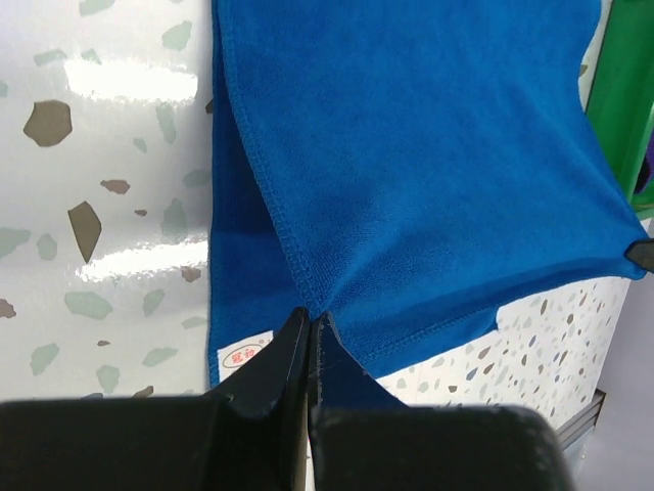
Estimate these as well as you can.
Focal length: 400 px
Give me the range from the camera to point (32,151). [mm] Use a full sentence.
From the viewpoint of this photo, point (32,151) is 154 mm away.
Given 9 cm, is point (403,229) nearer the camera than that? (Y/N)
N
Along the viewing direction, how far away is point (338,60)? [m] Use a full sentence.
The distance between the lens and point (338,60) is 0.209 m.
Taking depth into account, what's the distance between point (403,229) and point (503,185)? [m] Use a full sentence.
The direct distance between point (403,229) and point (503,185) works out to 0.099 m.
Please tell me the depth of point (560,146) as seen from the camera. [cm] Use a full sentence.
The estimated depth of point (560,146) from the camera is 29.0 cm.
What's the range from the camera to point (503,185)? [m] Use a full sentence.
The z-distance from the camera to point (503,185) is 0.255 m.
